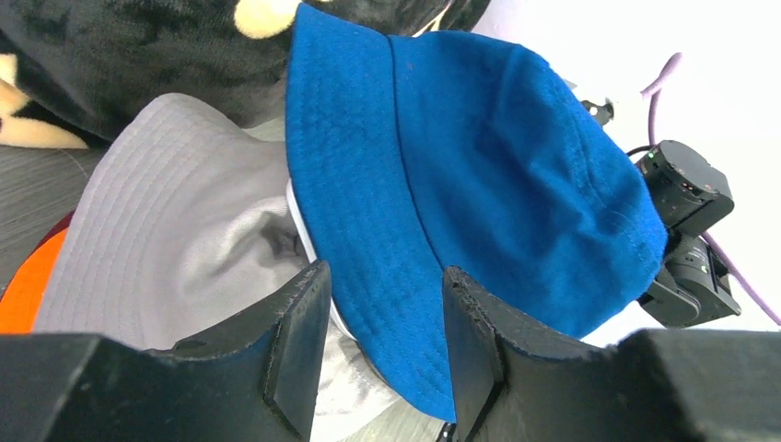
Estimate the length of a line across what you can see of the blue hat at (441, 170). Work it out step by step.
Physical size ≈ 13.7 cm
Opposite edges: (316, 252), (568, 88)
Size in the image = sqrt((568 - 316)^2 + (252 - 88)^2) = 301 px
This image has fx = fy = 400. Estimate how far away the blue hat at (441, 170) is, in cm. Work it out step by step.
Depth = focal length * physical size / size in the image = 400 * 13.7 / 301 = 18.2 cm
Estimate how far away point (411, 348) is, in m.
0.177
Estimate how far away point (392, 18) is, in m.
0.359
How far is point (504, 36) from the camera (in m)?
0.664
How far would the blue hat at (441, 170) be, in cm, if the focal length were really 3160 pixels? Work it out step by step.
Depth = focal length * physical size / size in the image = 3160 * 13.7 / 301 = 143.8 cm
